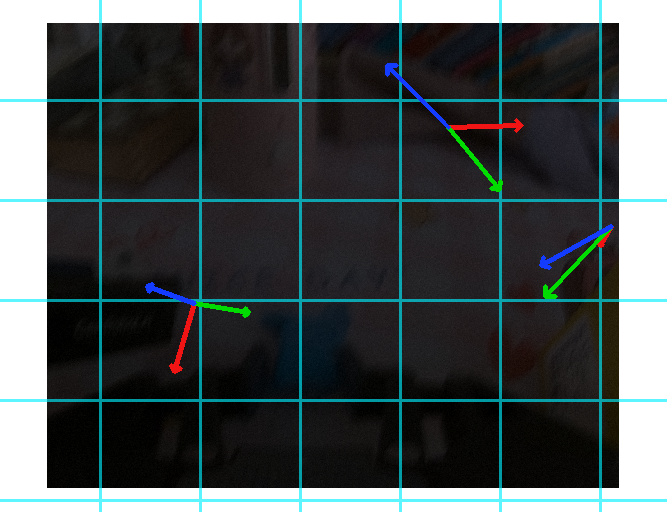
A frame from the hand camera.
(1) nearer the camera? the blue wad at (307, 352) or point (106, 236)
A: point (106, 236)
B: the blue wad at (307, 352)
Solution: B
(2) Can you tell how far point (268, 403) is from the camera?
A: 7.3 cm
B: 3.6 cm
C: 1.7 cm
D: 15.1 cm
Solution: D
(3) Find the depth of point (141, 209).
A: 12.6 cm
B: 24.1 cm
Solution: B
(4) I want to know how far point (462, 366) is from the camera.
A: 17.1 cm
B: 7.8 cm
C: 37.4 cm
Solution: A
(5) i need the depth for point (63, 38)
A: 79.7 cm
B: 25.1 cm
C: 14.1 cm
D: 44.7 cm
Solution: D
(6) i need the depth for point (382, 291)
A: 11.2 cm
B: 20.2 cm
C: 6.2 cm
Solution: B
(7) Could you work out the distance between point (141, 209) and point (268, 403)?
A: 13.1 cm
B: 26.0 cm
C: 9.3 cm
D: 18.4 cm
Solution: D
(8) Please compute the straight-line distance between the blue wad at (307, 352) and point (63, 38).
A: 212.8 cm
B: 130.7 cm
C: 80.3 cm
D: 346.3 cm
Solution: C
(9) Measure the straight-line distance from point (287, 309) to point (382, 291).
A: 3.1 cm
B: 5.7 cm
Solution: B
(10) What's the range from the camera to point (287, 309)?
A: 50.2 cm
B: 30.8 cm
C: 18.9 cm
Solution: C
